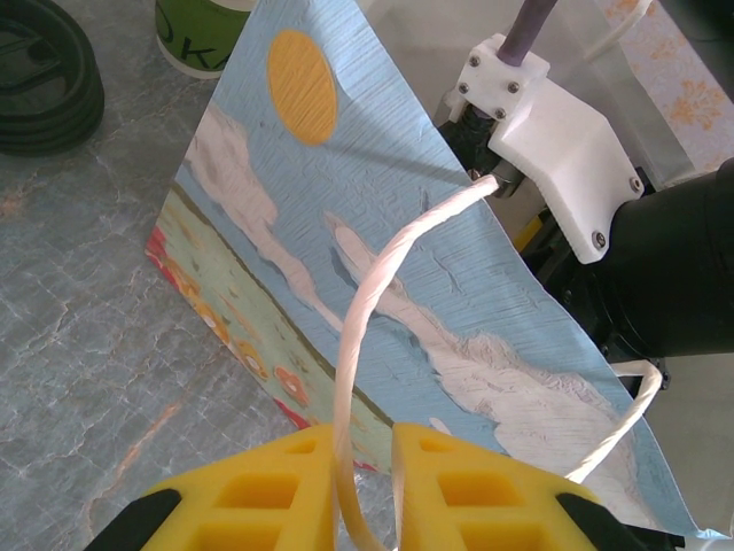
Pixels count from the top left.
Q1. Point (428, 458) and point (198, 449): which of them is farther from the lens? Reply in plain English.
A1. Point (198, 449) is deeper.

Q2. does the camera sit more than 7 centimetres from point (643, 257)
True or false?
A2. True.

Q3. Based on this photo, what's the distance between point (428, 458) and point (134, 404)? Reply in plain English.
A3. 27.9 centimetres or so.

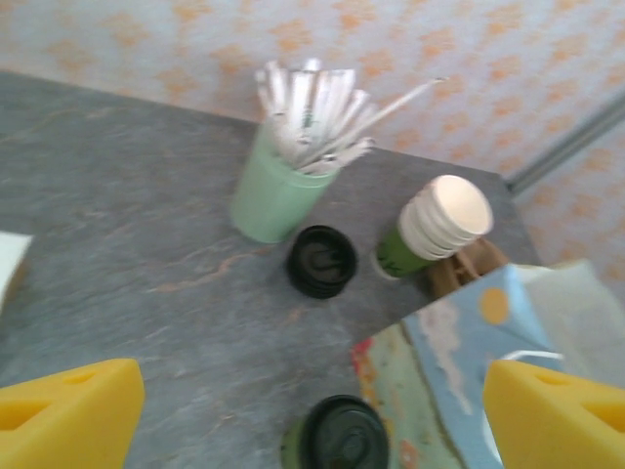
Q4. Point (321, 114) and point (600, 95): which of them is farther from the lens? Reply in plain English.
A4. Point (600, 95) is deeper.

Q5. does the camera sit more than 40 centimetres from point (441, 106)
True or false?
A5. True.

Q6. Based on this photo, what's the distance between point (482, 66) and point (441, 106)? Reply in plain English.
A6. 9.1 centimetres or so.

